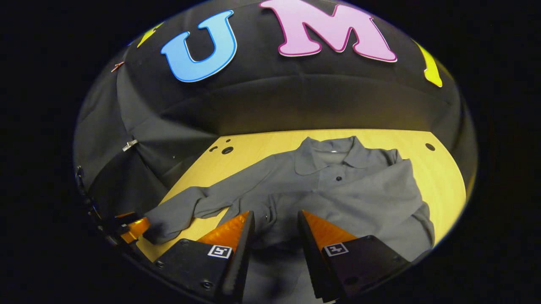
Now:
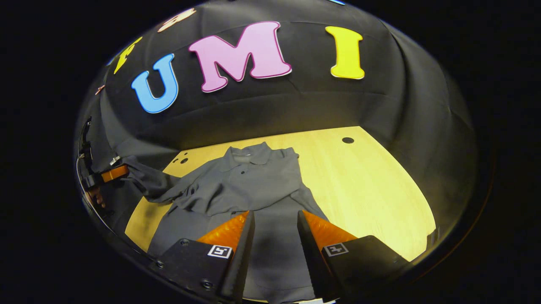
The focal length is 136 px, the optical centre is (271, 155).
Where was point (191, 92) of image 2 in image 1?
[257, 55]
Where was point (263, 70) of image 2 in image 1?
[368, 49]
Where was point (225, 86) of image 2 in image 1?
[316, 53]
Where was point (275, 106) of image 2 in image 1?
[371, 93]
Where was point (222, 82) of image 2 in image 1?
[314, 47]
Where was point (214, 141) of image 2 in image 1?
[274, 127]
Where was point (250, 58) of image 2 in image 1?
[351, 32]
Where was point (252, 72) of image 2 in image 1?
[356, 47]
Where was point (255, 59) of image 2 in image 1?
[359, 35]
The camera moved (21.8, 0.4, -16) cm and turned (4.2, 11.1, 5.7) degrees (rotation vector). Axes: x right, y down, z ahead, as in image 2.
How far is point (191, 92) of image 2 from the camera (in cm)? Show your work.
Match in image 1: (257, 55)
Lens distortion: too large to triangulate
Depth ≈ 45.1 cm
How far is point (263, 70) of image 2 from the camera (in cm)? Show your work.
Match in image 1: (368, 49)
Lens distortion: too large to triangulate
Depth ≈ 40.4 cm
